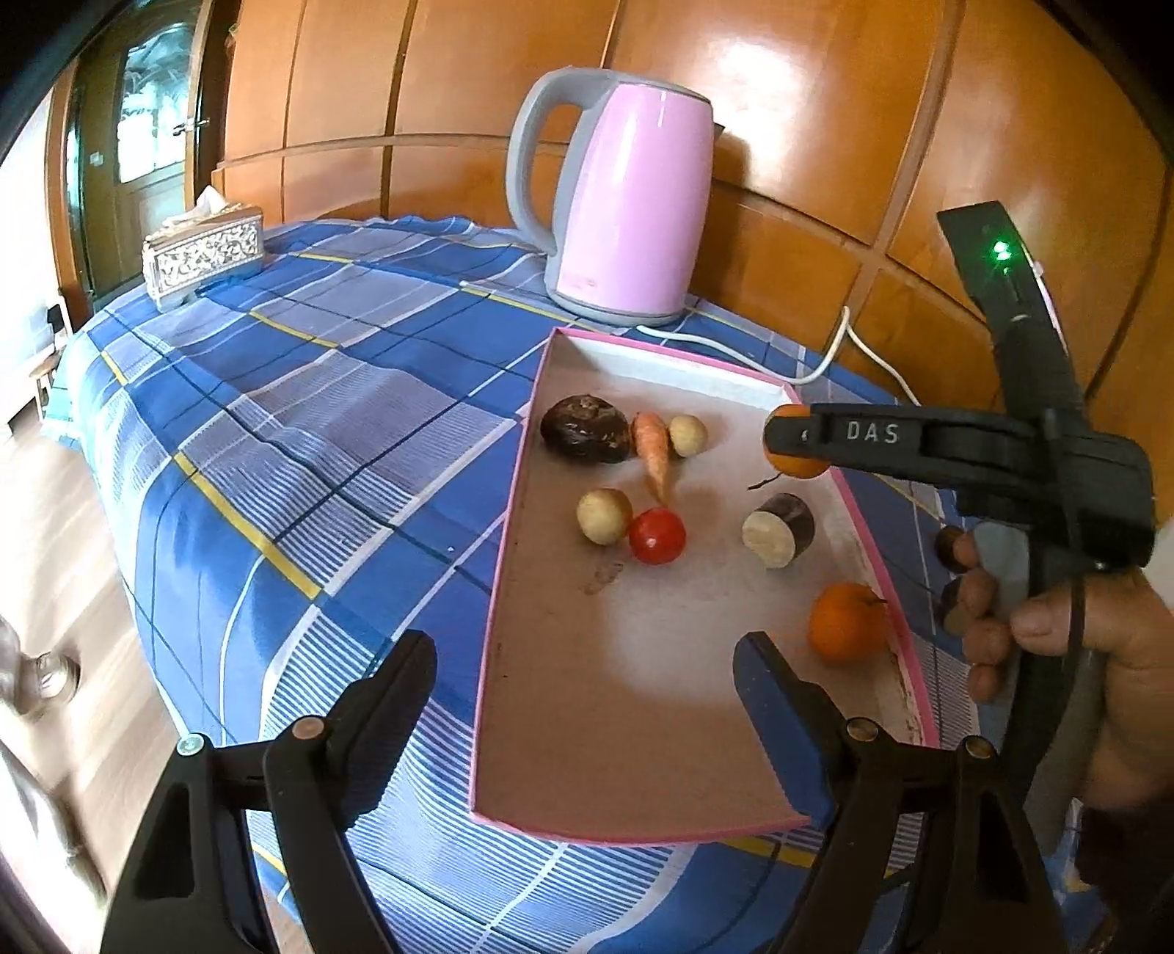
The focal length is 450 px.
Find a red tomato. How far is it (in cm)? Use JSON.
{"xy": [658, 531], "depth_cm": 19.5}
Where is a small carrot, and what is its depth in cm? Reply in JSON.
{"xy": [650, 435], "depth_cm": 25.0}
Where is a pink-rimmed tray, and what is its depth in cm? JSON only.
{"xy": [613, 726], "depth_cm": 15.3}
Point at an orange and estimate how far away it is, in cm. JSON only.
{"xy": [850, 617], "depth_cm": 16.8}
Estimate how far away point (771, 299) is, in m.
0.487
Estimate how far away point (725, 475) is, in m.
0.265
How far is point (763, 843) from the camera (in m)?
0.128
